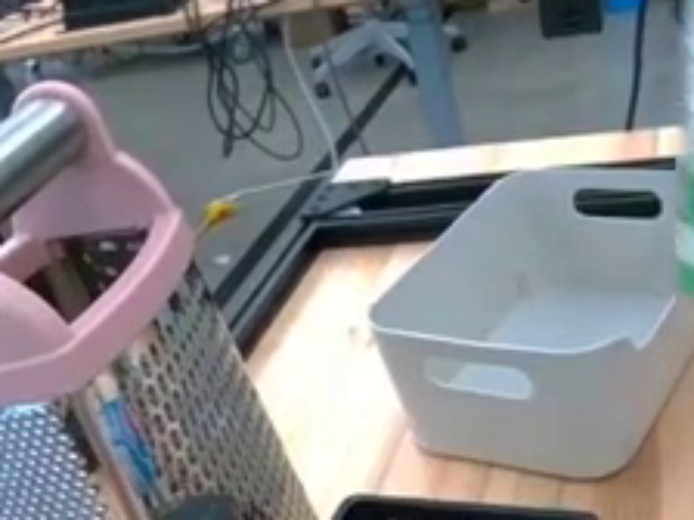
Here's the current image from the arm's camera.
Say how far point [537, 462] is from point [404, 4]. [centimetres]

Best guess: 210 cm.

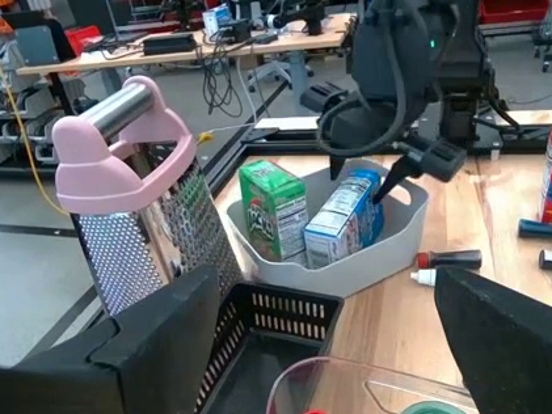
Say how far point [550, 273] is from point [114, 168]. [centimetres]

Best guess: 43 cm.

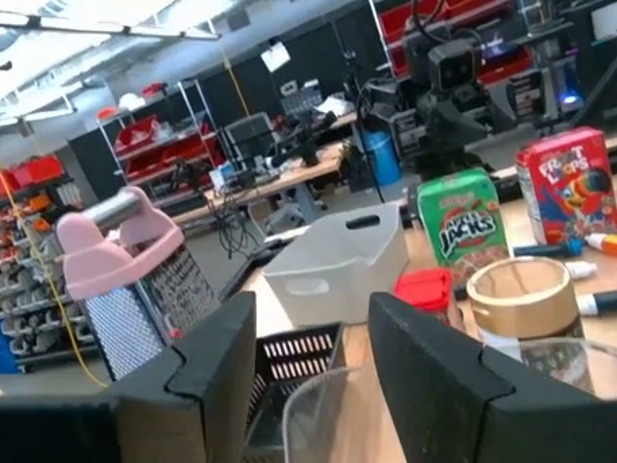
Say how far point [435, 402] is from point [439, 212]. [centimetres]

Best guess: 43 cm.

